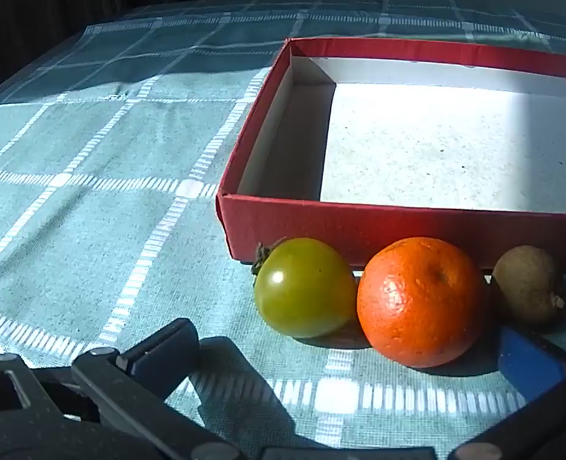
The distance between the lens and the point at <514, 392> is 127 mm.
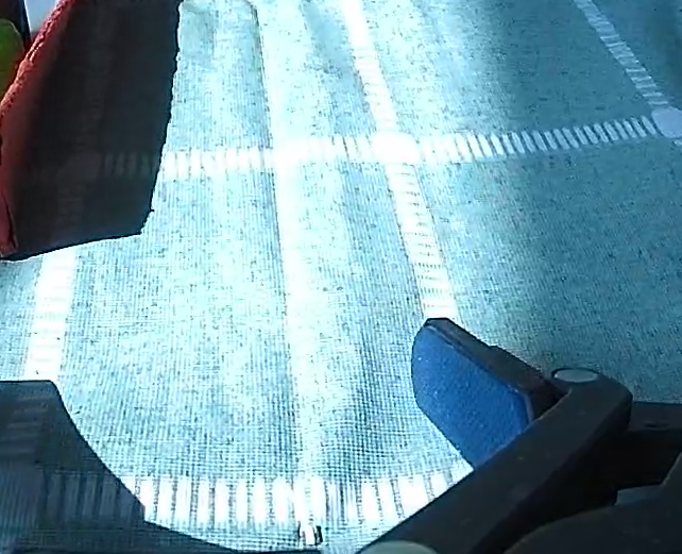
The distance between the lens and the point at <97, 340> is 171 mm.
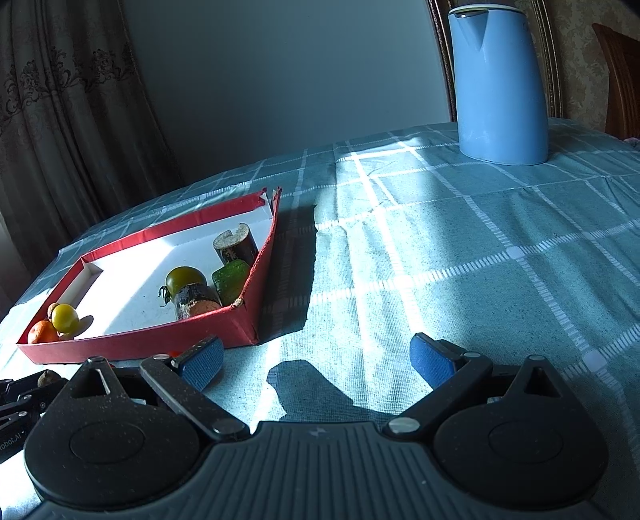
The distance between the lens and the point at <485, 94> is 298 mm.
